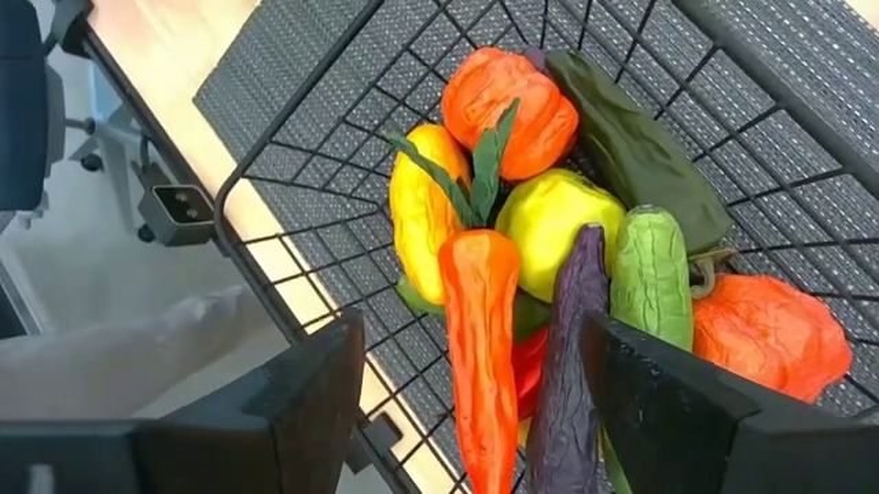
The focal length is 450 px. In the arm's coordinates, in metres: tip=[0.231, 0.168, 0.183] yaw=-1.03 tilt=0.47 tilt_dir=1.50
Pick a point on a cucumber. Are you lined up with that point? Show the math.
Cucumber: at (653, 280)
Going straight down, the gripper lands at: (553, 265)
Offset right in the picture ≈ 0.044 m
Offset up in the picture ≈ -0.001 m
Picture right, in the arm's axes = (cos(yaw), sin(yaw)) = (cos(-1.03), sin(-1.03)) = (0.515, -0.857)
Picture up, in the arm's axes = (-sin(yaw), cos(yaw)) = (0.857, 0.515)
Move = offset right × picture right + offset up × picture up = 0.044 × (0.515, -0.857) + (-0.001) × (0.857, 0.515) = (0.022, -0.038) m
New position = tip + move = (0.231, 0.168) + (0.022, -0.038) = (0.253, 0.130) m
Length of the move = √(0.022² + (-0.038)²) = 0.044 m
Lined up (within 0.02 m)? 0.044 ≥ 0.02, so no
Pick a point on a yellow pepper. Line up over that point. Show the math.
Yellow pepper: at (416, 199)
Going straight down, the gripper lands at: (553, 265)
Offset right in the picture ≈ -0.078 m
Offset up in the picture ≈ 0.033 m
Picture right, in the arm's axes = (cos(yaw), sin(yaw)) = (cos(-1.03), sin(-1.03)) = (0.515, -0.857)
Picture up, in the arm's axes = (-sin(yaw), cos(yaw)) = (0.857, 0.515)
Move = offset right × picture right + offset up × picture up = -0.078 × (0.515, -0.857) + 0.033 × (0.857, 0.515) = (-0.012, 0.084) m
New position = tip + move = (0.231, 0.168) + (-0.012, 0.084) = (0.219, 0.252) m
Length of the move = √((-0.012)² + 0.084²) = 0.085 m
Already lined up (within 0.02 m)? 0.085 ≥ 0.02, so no
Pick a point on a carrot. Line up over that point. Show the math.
Carrot: at (484, 342)
Going straight down, the gripper lands at: (553, 265)
Offset right in the picture ≈ -0.029 m
Offset up in the picture ≈ -0.037 m
Picture right, in the arm's axes = (cos(yaw), sin(yaw)) = (cos(-1.03), sin(-1.03)) = (0.515, -0.857)
Picture up, in the arm's axes = (-sin(yaw), cos(yaw)) = (0.857, 0.515)
Move = offset right × picture right + offset up × picture up = -0.029 × (0.515, -0.857) + (-0.037) × (0.857, 0.515) = (-0.047, 0.006) m
New position = tip + move = (0.231, 0.168) + (-0.047, 0.006) = (0.184, 0.174) m
Length of the move = √((-0.047)² + 0.006²) = 0.047 m
Already lined up (within 0.02 m)? 0.047 ≥ 0.02, so no
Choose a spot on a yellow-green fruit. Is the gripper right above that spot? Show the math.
Yellow-green fruit: at (558, 225)
Going straight down, the gripper lands at: (553, 265)
Offset right in the picture ≈ 0.002 m
Offset up in the picture ≈ 0.020 m
Picture right, in the arm's axes = (cos(yaw), sin(yaw)) = (cos(-1.03), sin(-1.03)) = (0.515, -0.857)
Picture up, in the arm's axes = (-sin(yaw), cos(yaw)) = (0.857, 0.515)
Move = offset right × picture right + offset up × picture up = 0.002 × (0.515, -0.857) + 0.020 × (0.857, 0.515) = (0.018, 0.009) m
New position = tip + move = (0.231, 0.168) + (0.018, 0.009) = (0.249, 0.177) m
Length of the move = √(0.018² + 0.009²) = 0.02012 m
Lined up (within 0.02 m)? 0.02012 ≥ 0.02, so no
